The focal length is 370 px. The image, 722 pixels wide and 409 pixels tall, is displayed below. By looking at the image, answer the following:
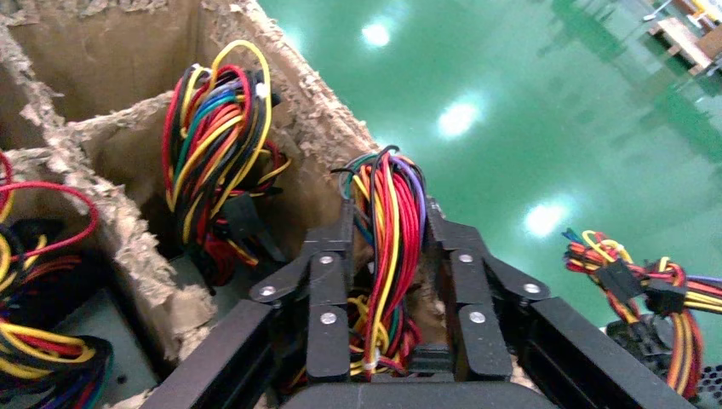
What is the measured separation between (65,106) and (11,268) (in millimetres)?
111

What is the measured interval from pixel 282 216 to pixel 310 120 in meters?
0.070

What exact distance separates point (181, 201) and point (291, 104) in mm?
74

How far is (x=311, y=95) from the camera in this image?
17.9 centimetres

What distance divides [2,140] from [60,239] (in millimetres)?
75

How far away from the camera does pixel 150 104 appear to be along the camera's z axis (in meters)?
0.159

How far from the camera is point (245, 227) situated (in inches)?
7.61

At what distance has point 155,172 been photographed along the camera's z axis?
18.5cm

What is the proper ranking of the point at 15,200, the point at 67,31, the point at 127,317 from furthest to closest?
the point at 127,317
the point at 67,31
the point at 15,200

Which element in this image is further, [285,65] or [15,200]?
[285,65]

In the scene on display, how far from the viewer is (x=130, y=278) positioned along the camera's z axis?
0.143 metres

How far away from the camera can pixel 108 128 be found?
0.482ft

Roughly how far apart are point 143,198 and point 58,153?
0.201ft

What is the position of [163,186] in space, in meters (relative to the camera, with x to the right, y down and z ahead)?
(-0.107, -0.012, 0.196)

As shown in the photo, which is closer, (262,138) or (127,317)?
(262,138)

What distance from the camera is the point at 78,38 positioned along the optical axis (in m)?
0.174

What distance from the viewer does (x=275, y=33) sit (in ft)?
0.612

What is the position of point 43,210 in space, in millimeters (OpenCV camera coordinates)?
(-125, 1, 144)

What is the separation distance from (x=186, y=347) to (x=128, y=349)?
102 millimetres

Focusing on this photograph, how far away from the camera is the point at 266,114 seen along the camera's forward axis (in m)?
0.145

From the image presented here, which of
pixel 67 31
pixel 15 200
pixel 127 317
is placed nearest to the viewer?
pixel 15 200

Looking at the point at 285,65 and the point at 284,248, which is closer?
the point at 285,65

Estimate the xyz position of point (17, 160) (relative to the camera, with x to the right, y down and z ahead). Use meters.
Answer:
(-0.119, -0.017, 0.127)
